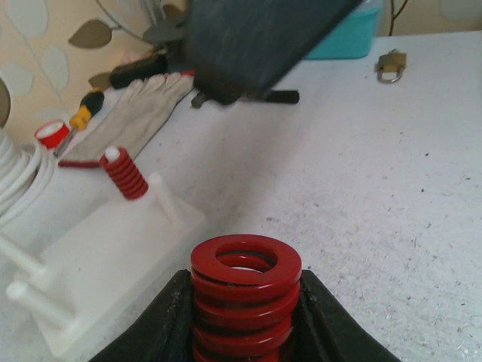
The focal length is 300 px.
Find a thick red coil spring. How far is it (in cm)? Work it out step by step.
Pixel: (123, 170)
Edges: (114, 181), (136, 166)
Size in the image = √((136 − 114)² + (181 − 166)²) = 27 px
Real size ≈ 2.7 cm
Distance from the camera = focal length × real size / size in the image = 300 × 2.7 / 27 = 30.0 cm
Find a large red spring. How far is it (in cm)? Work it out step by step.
Pixel: (245, 305)
Edges: (194, 298), (298, 298)
Size in the image = 298 − 194 = 104 px
Real size ≈ 2.9 cm
Distance from the camera = focal length × real size / size in the image = 300 × 2.9 / 104 = 8.4 cm
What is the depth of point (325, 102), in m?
0.40
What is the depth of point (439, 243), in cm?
22.3
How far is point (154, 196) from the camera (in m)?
0.32
